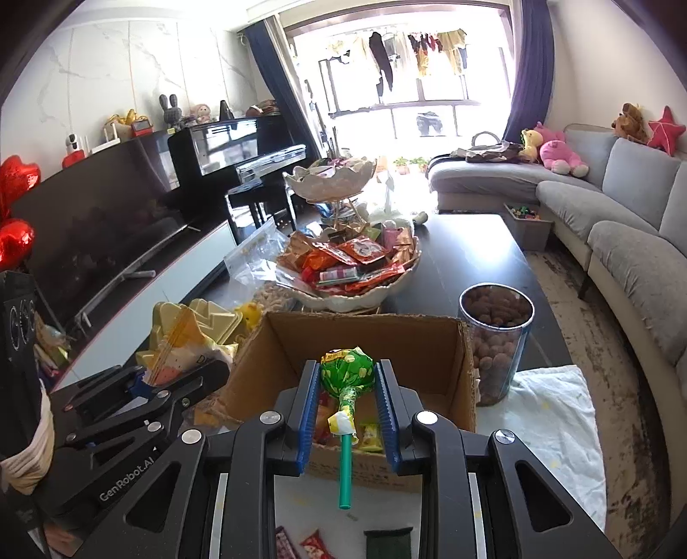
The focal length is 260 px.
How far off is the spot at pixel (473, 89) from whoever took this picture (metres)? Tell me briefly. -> 2.41 metres, roughly.
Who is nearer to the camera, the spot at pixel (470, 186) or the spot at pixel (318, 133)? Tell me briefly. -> The spot at pixel (470, 186), by the look of it.
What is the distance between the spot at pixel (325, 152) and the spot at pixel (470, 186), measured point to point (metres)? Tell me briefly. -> About 1.56 metres.
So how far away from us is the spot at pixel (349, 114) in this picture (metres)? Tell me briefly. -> 3.36 metres or so.
